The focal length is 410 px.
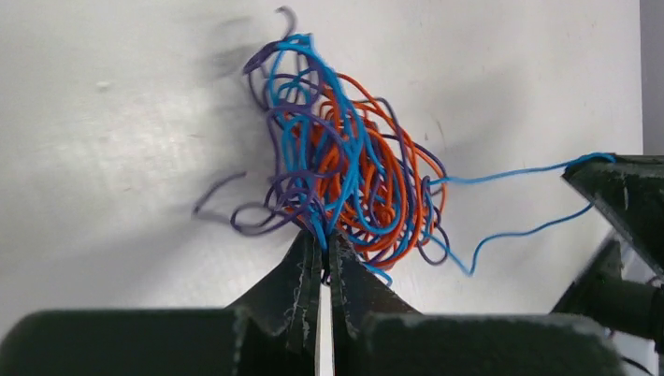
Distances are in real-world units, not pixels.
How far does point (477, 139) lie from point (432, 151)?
0.056 metres

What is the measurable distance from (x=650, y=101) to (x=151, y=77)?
740mm

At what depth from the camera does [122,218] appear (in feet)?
0.498

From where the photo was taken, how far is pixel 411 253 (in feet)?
0.870

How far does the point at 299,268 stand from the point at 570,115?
42.0 cm

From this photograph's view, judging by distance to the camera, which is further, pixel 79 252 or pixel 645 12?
pixel 645 12

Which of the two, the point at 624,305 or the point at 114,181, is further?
the point at 624,305

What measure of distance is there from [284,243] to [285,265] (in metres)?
0.096

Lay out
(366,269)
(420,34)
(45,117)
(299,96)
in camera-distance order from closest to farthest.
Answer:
(366,269), (45,117), (299,96), (420,34)

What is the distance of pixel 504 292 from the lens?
0.350 meters

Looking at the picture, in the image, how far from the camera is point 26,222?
0.133 meters

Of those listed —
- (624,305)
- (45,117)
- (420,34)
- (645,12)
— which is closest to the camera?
(45,117)

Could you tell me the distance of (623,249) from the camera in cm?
55.4

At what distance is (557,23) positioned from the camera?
386 millimetres

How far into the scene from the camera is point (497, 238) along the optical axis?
1.102 ft

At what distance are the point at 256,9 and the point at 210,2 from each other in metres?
0.022

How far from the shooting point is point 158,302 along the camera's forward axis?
162 millimetres

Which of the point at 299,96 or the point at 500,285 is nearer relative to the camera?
the point at 299,96

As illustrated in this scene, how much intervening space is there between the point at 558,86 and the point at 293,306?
1.346 ft

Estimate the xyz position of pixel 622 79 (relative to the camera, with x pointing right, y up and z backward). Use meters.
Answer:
(0.381, 0.143, -0.529)

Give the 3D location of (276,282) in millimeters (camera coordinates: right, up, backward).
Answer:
(-13, -22, -94)

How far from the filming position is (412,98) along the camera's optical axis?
10.06 inches

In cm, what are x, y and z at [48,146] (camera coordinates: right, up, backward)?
(-9.6, 1.4, -13.5)
